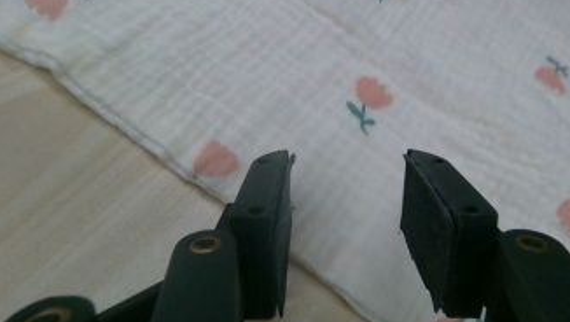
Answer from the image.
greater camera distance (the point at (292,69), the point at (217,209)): the point at (292,69)
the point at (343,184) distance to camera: 6 in
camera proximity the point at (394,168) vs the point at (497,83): the point at (394,168)
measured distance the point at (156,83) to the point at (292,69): 2 in
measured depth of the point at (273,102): 6 in
